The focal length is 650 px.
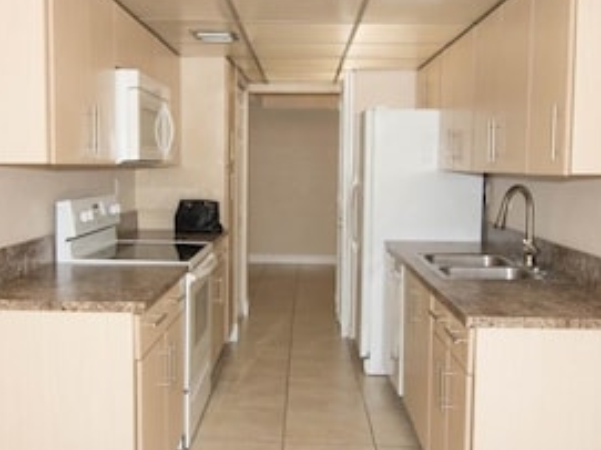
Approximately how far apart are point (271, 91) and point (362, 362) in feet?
9.73

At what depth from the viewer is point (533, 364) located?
2198mm

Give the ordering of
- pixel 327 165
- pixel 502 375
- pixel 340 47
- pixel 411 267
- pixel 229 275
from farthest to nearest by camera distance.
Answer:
pixel 327 165 > pixel 229 275 > pixel 340 47 > pixel 411 267 > pixel 502 375

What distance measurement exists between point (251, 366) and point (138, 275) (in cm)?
197

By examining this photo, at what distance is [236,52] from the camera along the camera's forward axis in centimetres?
456

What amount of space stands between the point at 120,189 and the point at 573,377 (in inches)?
130

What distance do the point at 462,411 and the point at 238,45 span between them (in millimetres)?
2869

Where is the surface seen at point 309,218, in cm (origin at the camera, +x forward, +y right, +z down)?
(958, 12, -10)

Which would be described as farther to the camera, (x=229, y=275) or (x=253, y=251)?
(x=253, y=251)

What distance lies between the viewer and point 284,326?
5783 mm

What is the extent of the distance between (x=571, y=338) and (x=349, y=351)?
2950 millimetres

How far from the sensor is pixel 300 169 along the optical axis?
31.3ft

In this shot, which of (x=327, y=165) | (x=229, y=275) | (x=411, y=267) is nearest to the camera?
(x=411, y=267)

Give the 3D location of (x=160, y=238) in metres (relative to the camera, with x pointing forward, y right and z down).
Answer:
(4.32, -0.94, 0.09)

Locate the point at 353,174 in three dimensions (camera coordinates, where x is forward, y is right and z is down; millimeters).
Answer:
(5026, 400, -390)

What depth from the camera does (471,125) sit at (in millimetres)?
3465

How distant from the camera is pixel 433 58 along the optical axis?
14.6ft

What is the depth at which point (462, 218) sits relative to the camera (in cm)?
439

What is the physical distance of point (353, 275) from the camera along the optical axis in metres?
5.10

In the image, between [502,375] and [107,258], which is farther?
[107,258]

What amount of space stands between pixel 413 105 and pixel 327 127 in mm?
4462

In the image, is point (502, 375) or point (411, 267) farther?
point (411, 267)

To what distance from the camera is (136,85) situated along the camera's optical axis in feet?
10.0
